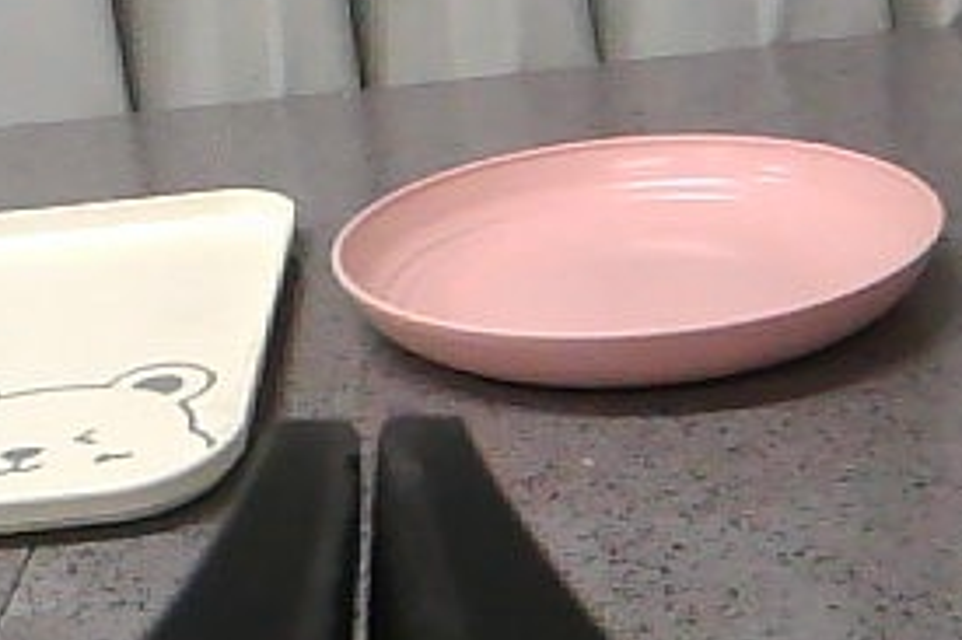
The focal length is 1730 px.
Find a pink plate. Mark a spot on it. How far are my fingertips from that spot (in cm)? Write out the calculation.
Where the fingertips would meet: pixel (370, 548), depth: about 12.0 cm
Pink plate: pixel (599, 264), depth: about 60.4 cm
Ahead = object depth - fingertip depth = 60.4 - 12.0 = 48.4 cm
Right of the fingertips: about 8.0 cm
Down from the fingertips: about 2.2 cm
Total distance = sqrt(ahead^2 + right^2 + down^2) = sqrt(48.4^2 + 8.0^2 + 2.2^2) = 49.1 cm
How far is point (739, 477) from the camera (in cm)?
45.5
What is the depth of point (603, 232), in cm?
63.0
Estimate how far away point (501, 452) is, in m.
0.48
